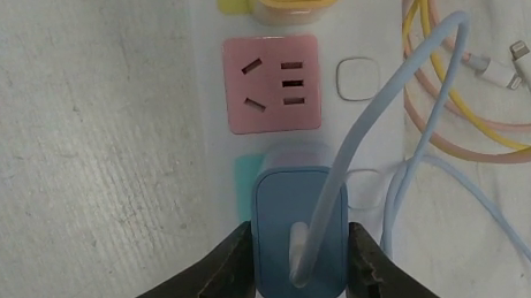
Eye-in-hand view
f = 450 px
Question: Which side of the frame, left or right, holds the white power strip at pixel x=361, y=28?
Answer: Right.

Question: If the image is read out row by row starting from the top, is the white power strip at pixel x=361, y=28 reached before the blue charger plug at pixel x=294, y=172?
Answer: Yes.

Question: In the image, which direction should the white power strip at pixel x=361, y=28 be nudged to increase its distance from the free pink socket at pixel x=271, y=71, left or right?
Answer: Right.

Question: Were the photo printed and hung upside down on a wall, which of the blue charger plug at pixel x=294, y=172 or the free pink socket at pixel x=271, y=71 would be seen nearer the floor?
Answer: The free pink socket.

